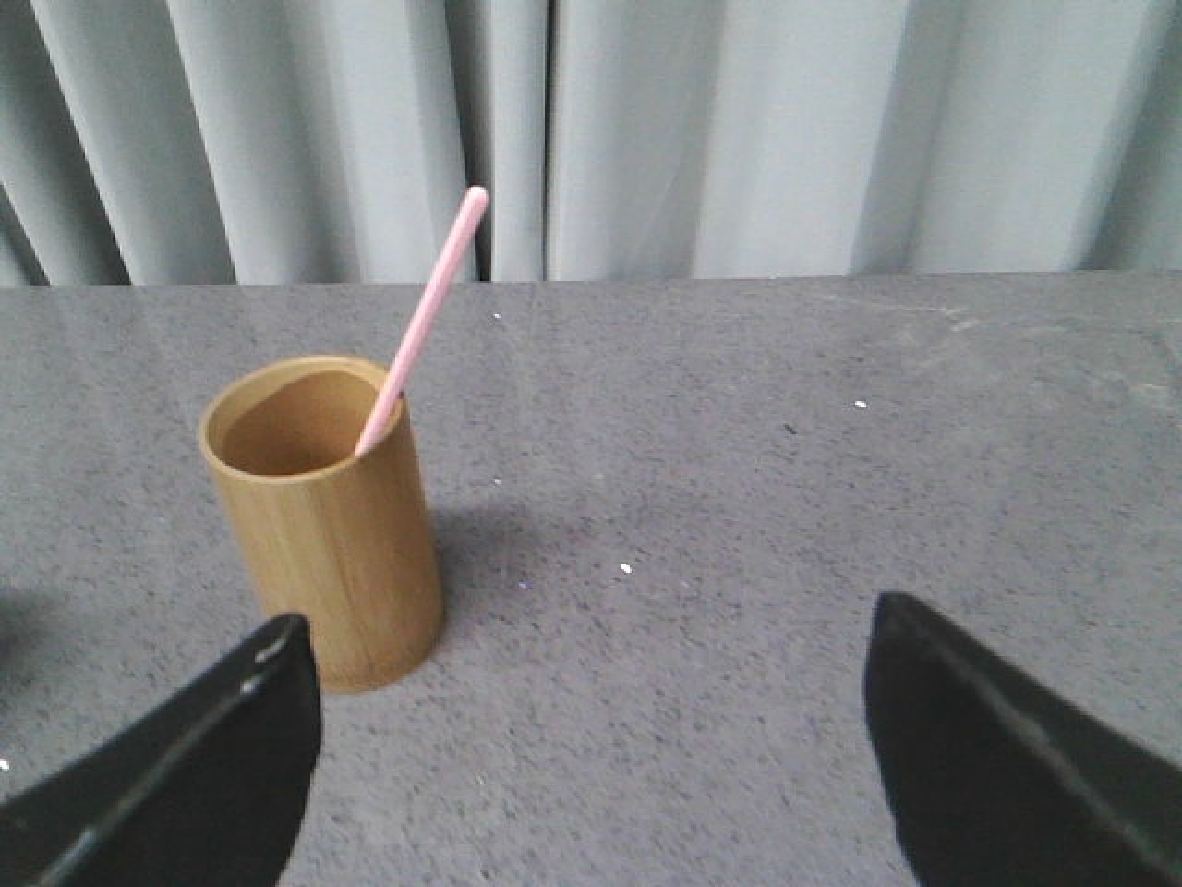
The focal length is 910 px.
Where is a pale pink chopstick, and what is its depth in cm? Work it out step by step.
Pixel: (473, 204)
Edge pixels: (366, 452), (481, 187)
Size in the image = √((481 − 366)² + (452 − 187)²) = 289 px
Actual size ≈ 11.0 cm
Depth = focal length × actual size ÷ size in the image = 910 × 11.0 ÷ 289 = 34.6 cm
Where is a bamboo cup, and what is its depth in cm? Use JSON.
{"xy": [329, 525], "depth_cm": 34.6}
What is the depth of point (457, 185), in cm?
67.2
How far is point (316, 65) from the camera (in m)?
0.647
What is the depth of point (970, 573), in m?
0.460
